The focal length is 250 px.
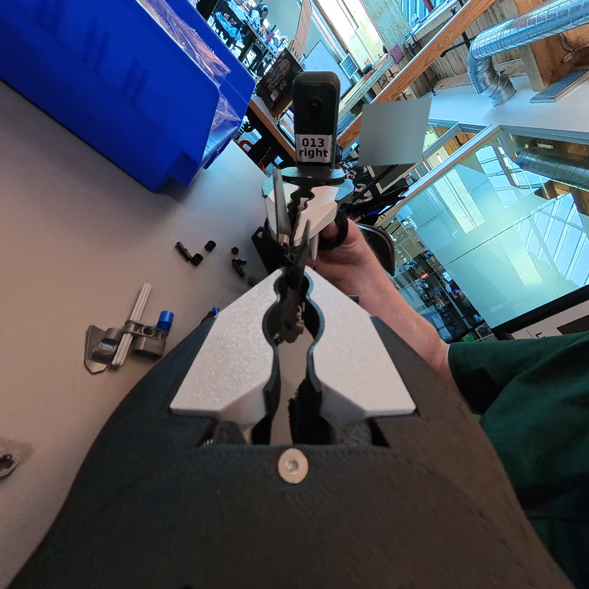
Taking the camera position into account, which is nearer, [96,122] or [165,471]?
[165,471]

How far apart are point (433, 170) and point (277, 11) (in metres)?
4.135

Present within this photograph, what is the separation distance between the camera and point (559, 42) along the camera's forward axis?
106.68 inches

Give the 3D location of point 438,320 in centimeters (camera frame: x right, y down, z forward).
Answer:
(213.9, 38.1, 367.1)

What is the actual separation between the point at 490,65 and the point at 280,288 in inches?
198.55

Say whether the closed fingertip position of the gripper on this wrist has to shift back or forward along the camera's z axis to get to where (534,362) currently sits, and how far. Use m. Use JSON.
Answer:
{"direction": "forward", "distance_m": 0.163}

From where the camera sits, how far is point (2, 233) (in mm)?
121

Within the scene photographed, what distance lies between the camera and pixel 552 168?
3102 millimetres

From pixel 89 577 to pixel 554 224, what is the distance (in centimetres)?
412.2

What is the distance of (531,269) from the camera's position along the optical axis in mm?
2486

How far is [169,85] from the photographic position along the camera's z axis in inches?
6.27

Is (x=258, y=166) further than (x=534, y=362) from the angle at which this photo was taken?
Yes

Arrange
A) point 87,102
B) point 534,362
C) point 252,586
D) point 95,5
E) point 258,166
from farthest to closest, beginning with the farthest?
1. point 258,166
2. point 534,362
3. point 87,102
4. point 95,5
5. point 252,586

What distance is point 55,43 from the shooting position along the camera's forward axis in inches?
5.88

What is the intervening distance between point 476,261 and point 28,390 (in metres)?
3.607

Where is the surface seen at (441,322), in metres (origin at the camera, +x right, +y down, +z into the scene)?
(2.159, 0.417, 3.628)

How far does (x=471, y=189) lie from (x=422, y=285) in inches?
61.64

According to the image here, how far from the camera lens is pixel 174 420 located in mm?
61

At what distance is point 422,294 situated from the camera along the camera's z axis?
421.3cm

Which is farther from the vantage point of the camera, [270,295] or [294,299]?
[294,299]

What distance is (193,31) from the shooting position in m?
0.274

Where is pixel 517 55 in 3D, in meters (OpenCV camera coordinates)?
(3.023, -3.240, 3.357)

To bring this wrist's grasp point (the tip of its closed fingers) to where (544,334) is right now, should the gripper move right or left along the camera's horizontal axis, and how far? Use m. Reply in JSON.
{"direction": "right", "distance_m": 0.510}

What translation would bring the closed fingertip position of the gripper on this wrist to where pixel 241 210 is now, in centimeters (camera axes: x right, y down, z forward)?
(-6.9, -9.4, 17.1)

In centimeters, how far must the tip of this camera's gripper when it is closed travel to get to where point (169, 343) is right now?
9.0

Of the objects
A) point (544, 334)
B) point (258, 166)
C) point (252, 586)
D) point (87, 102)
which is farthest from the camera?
point (258, 166)

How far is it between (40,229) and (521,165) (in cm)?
508.3
